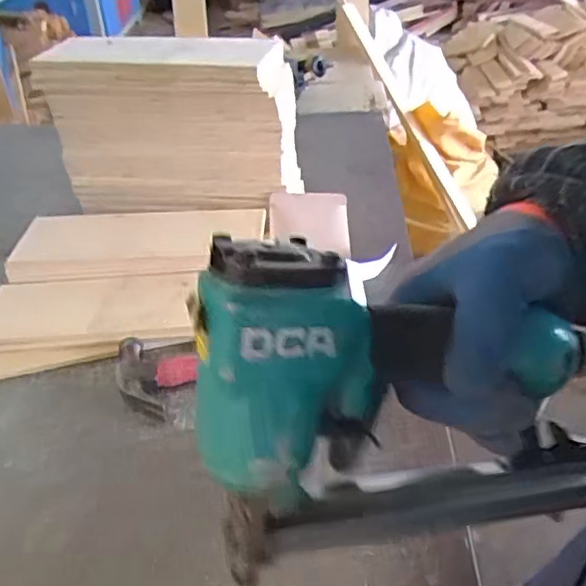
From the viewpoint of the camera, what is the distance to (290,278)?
0.793 ft

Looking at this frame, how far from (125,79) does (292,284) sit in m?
0.74

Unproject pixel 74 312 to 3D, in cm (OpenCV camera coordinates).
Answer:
(-28.7, 2.6, 81.1)

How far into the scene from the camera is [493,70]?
2544mm

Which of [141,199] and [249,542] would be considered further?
[141,199]

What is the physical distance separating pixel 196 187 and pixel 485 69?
2.01 metres

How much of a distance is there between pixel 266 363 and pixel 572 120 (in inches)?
104.36

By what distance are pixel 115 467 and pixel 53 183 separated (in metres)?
0.69

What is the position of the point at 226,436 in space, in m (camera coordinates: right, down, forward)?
(-0.027, 0.059, 0.253)

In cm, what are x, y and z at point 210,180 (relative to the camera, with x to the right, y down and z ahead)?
(-12.6, -17.2, 94.3)

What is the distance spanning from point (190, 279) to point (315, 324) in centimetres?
62.5

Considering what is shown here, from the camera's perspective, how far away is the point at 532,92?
2.50 metres

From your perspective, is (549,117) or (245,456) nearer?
(245,456)

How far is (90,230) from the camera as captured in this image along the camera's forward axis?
0.89 metres

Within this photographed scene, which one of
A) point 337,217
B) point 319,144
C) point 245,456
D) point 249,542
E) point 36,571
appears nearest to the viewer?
point 245,456

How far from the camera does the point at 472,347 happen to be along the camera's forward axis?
0.28m

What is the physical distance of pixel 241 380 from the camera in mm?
243

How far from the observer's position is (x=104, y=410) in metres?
0.71

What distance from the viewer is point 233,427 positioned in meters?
0.25

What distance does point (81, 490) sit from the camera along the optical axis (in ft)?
2.10

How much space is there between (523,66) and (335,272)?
2.63m

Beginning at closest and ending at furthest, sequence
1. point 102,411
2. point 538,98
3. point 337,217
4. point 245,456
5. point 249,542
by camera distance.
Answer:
point 245,456, point 249,542, point 102,411, point 337,217, point 538,98

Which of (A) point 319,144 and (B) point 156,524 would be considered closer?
(B) point 156,524
